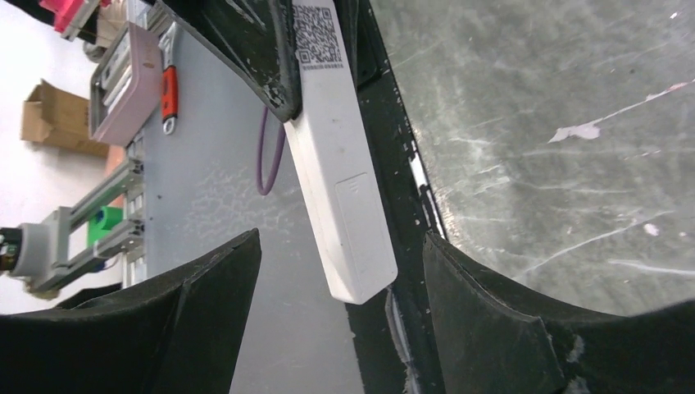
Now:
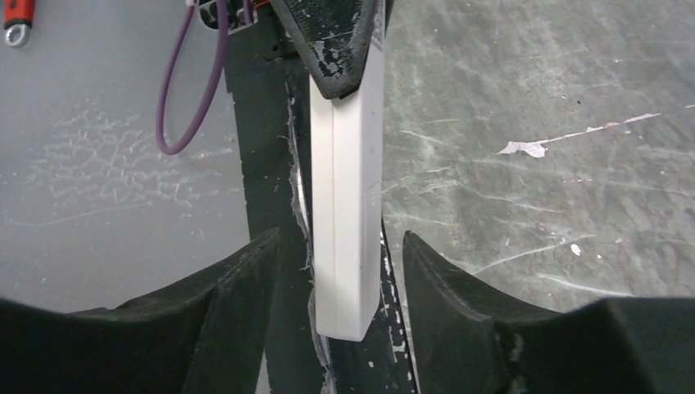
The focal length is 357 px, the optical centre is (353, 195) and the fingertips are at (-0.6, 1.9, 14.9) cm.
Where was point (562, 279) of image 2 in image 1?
[639, 263]
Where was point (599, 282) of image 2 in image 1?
[687, 263]
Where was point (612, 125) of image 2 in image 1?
[677, 87]
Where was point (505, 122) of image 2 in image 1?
[551, 110]
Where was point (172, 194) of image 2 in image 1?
[274, 226]
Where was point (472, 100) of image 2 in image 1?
[514, 96]
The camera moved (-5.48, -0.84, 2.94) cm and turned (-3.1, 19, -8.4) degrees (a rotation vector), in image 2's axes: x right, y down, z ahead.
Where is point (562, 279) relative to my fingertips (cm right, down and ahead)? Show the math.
In image 1: (639, 263)
Lens distortion: small
With the camera's turn undone = (639, 263) rotated by (3.1, -19, 8.4) degrees = (471, 259)
Parallax in x = 471 - 562 = -91 px
Pixels from centre = 471 - 353 = 118 px
Depth = (focal length * move right - pixels from centre * move ahead) / parallax = (357 * (-5.48) - 118 * 2.94) / (-91) = (-1956.36 - 346.92) / (-91) = -2303.28 / (-91) = 25.3 cm
Right of the camera = (x - centre x) * depth / focal length = (562 - 353) * 25.3 / 357 = 14.8 cm
Down from the camera = (y - centre y) * depth / focal length = (279 - 195) * 25.3 / 357 = 6.0 cm
Offset = (right, down, depth) - fingertips = (14.8, 6.0, 25.3) - (-0.6, 1.9, 14.9) = (15.4, 4.1, 10.4) cm
Would the fingertips close on that exact spot? no
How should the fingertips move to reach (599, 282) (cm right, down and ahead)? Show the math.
In image 1: (687, 263)
Lens distortion: small
With the camera's turn undone = (687, 263) rotated by (3.1, -19, 8.4) degrees = (502, 262)
Parallax in x = 502 - 599 = -97 px
Pixels from centre = 502 - 353 = 149 px
Depth = (focal length * move right - pixels from centre * move ahead) / parallax = (357 * (-5.48) - 149 * 2.94) / (-97) = (-1956.36 - 438.06) / (-97) = -2394.42 / (-97) = 24.7 cm
Right of the camera ~ 17.2 cm
Down from the camera ~ 6.1 cm
Offset = (right, down, depth) - fingertips = (17.2, 6.1, 24.7) - (-0.6, 1.9, 14.9) = (17.8, 4.2, 9.8) cm
Would the fingertips close on that exact spot? no
